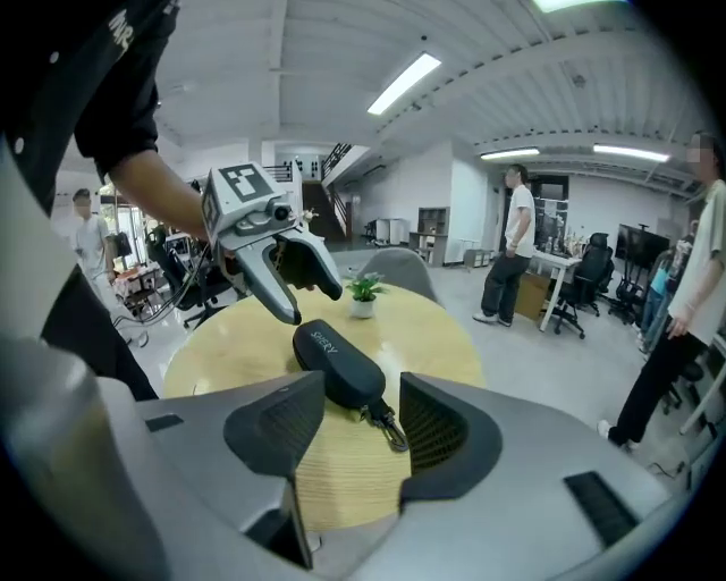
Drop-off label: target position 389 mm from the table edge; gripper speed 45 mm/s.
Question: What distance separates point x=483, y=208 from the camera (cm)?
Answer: 378.5 cm

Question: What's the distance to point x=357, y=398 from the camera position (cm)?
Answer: 16.3 cm

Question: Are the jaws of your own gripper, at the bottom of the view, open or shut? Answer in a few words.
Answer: Open

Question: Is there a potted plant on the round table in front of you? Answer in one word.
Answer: Yes

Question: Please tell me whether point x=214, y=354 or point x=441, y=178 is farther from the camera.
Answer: Point x=441, y=178

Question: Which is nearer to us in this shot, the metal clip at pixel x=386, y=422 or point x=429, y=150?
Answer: The metal clip at pixel x=386, y=422

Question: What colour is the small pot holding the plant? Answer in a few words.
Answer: White

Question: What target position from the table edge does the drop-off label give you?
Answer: The label gives a target position of 389 mm from the table edge.

